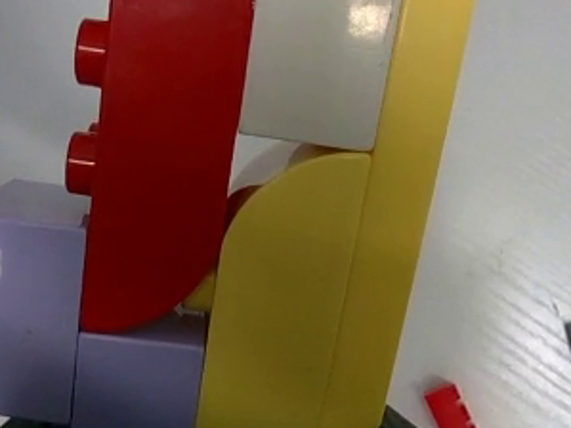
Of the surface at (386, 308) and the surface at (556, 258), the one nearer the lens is the surface at (386, 308).
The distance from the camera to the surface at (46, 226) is 106 millimetres.
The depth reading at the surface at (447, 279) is 279 millimetres.
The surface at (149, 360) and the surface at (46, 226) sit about 25 millimetres from each other.
